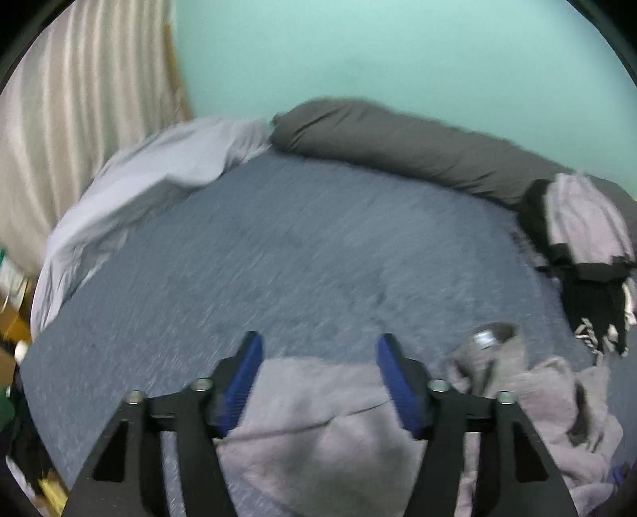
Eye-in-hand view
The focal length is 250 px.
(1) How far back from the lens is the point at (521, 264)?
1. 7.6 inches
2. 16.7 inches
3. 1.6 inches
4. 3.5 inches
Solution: 2
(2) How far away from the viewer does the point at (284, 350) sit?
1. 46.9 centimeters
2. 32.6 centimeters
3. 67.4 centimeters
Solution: 2
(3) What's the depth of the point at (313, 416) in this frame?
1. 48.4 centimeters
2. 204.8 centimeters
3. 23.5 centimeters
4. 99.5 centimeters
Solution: 3
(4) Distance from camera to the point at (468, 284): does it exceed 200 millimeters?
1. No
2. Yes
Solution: 2
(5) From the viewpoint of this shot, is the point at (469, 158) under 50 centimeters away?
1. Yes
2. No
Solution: 2
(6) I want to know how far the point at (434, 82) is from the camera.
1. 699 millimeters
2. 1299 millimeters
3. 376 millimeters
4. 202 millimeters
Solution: 1
